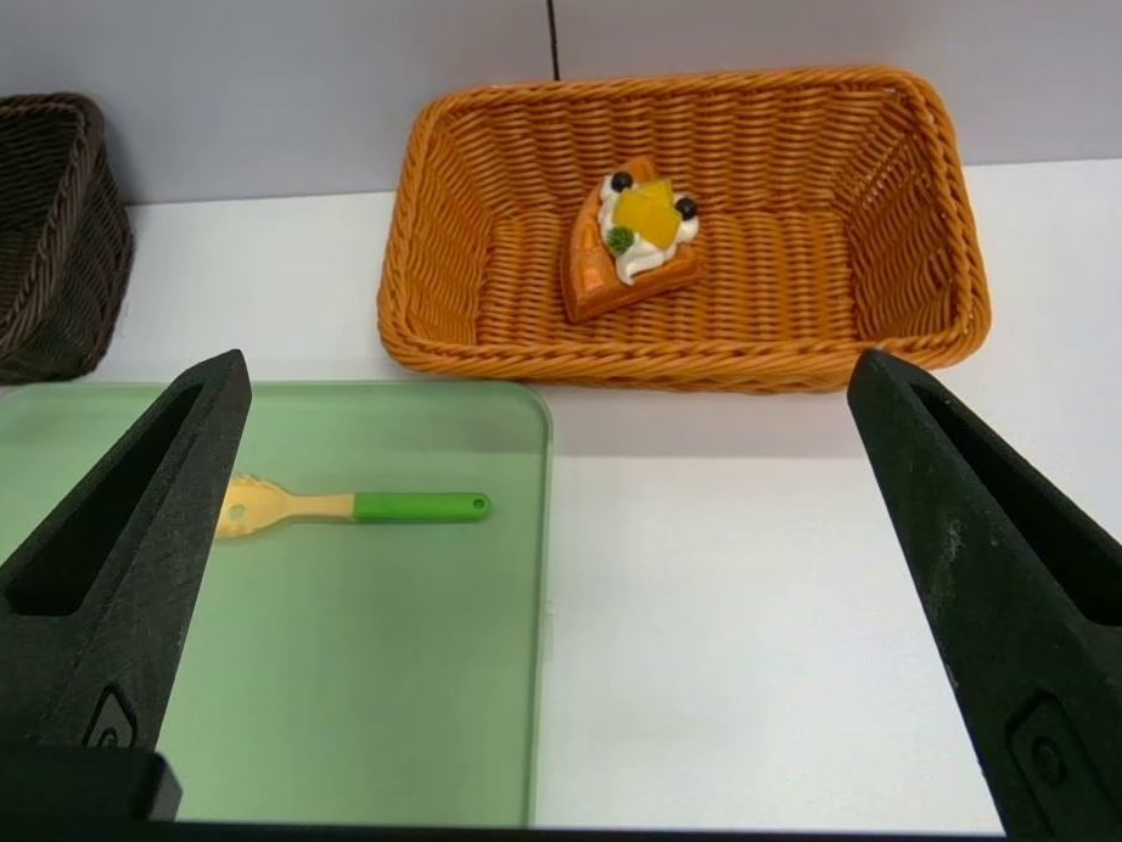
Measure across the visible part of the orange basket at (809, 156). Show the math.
True span ≈ 29.7 cm
Edge pixels: (386, 252), (973, 221)
Span in pixels = √((973 - 386)² + (252 - 221)²) = 588 px
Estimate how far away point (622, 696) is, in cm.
38.9
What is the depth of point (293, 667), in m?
0.42
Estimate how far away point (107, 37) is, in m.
0.47
